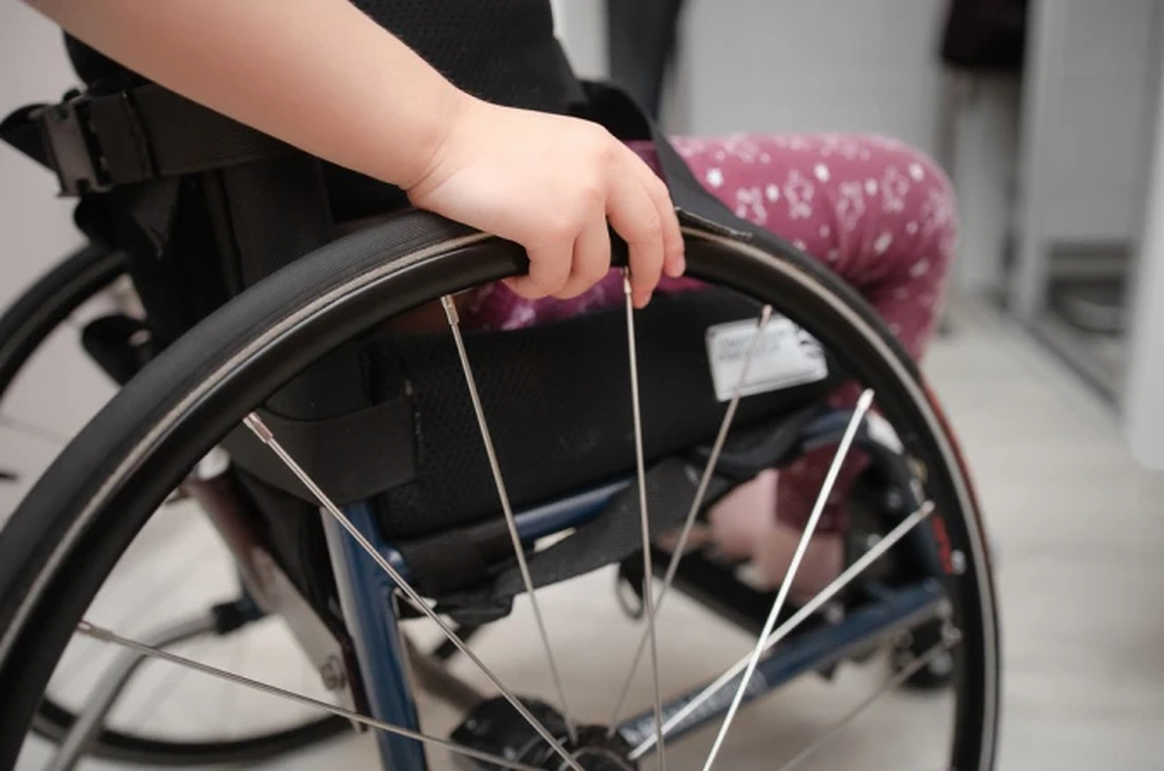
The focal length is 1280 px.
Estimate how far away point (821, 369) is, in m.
0.721
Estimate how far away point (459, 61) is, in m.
0.569
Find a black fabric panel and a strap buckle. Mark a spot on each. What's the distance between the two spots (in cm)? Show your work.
Black fabric panel: at (557, 404), depth: about 62.5 cm
Strap buckle: at (75, 145), depth: about 58.3 cm
Gap in the image plane: about 24.9 cm
Depth gap = 62.5 - 58.3 = 4.2 cm
Straight-line distance = sqrt(gap in the image plane^2 + depth gap^2) = sqrt(24.9^2 + 4.2^2) = 25.3 cm
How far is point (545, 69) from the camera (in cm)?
59.6
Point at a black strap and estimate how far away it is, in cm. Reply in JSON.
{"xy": [590, 540], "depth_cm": 63.3}
